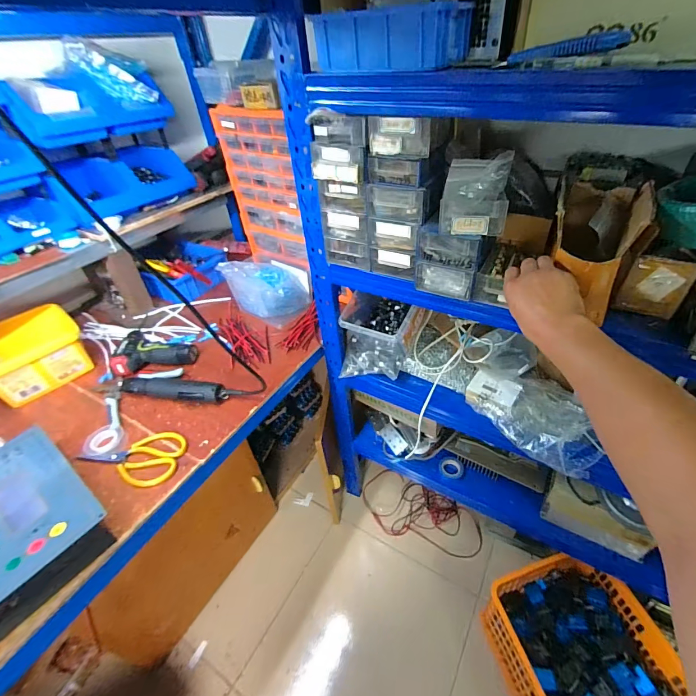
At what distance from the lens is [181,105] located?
1.020 metres

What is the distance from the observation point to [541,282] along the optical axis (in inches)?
17.30

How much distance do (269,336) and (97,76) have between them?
2.179 ft

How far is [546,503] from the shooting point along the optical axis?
0.862m

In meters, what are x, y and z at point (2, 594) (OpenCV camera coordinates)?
(-0.398, 0.285, 0.465)

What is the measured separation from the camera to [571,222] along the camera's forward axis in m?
0.579

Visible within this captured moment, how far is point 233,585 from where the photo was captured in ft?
3.694

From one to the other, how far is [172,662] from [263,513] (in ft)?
1.292

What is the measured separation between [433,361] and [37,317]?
34.63 inches

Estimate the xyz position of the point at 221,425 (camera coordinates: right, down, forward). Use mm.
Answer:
(-237, 146, 720)

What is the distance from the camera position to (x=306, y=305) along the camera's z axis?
98.4cm

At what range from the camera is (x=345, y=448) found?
1.109 m

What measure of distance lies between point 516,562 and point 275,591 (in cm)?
72.3

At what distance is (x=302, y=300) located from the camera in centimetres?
96.4

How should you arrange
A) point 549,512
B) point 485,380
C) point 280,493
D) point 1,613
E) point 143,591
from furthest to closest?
point 280,493, point 143,591, point 549,512, point 485,380, point 1,613

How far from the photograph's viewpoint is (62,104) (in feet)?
2.617

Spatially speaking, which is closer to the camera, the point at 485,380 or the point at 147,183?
the point at 485,380

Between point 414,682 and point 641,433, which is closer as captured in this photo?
point 641,433

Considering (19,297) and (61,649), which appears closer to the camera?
(19,297)

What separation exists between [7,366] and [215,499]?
57.3cm

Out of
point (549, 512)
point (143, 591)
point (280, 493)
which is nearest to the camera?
point (549, 512)

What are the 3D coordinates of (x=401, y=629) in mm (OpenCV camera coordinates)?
(156, 786, 1050)

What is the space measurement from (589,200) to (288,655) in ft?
4.176
